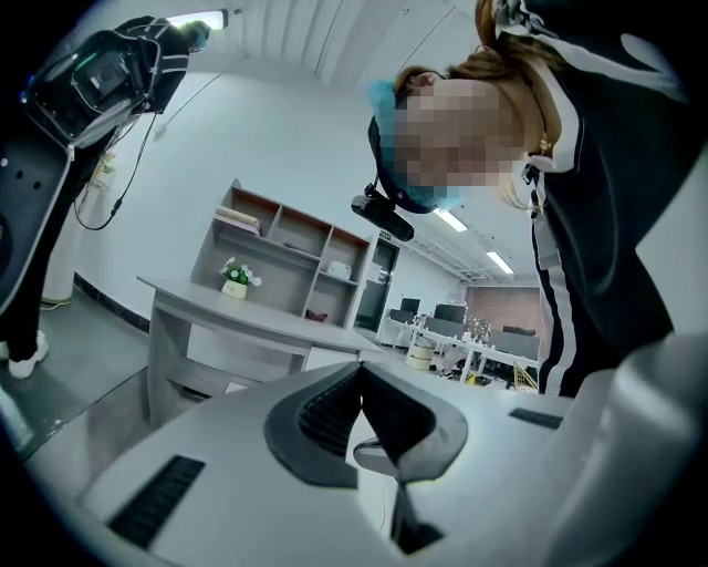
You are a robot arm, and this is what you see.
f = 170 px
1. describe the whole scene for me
a gripper with dark ridged pads is in the foreground of a white-walled room, with a grey desk and shelf unit behind it. a person in a dark jacket with white stripes leans in on the right, their face blurred out, and some black equipment with cables is at the upper left. further back there are more desks with monitors under strip lights.
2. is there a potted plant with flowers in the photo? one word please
yes
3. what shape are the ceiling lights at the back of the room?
long thin strips
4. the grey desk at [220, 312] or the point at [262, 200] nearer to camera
the grey desk at [220, 312]
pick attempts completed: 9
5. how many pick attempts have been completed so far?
9 pick attempts
